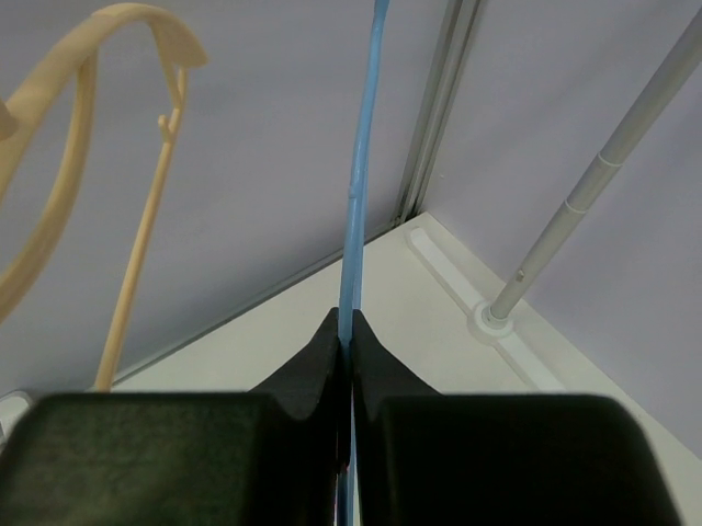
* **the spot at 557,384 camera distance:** 0.554 metres
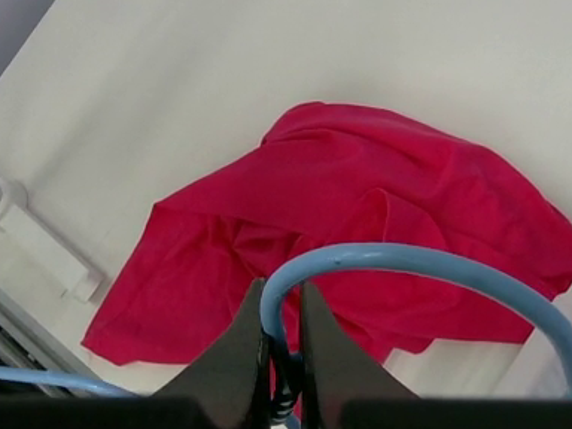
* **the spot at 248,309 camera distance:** 0.123 metres
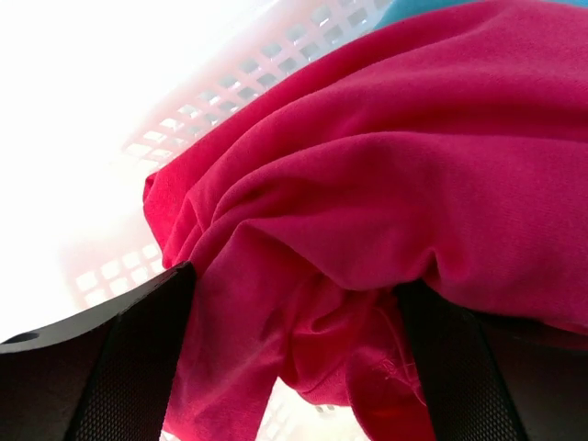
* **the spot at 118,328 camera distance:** 0.088 metres
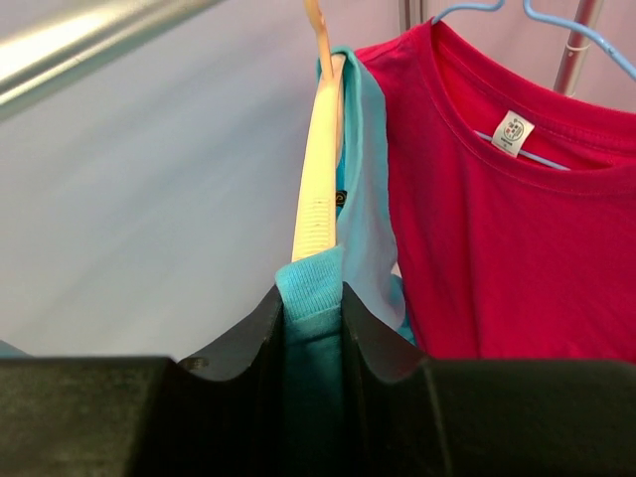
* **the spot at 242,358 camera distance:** 0.078 metres
